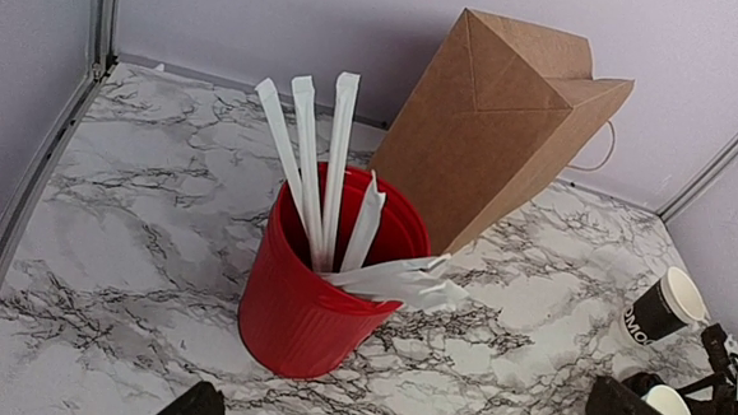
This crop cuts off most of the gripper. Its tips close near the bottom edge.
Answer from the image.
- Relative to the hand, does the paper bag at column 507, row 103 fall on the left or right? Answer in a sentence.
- Compared with the jaws, the paper bag at column 507, row 103 is off to the right.
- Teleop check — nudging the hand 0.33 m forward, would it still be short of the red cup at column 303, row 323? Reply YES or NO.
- NO
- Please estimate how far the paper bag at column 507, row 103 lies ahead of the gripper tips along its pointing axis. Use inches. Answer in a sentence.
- The fingertips would draw level with the paper bag at column 507, row 103 after a forward move of 9.9 in.
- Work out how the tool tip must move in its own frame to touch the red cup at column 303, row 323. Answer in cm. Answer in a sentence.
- Measured from the fingertips in the gripper frame, the red cup at column 303, row 323 lies 6.2 cm to the left, 10.0 cm down and 13.6 cm forward.
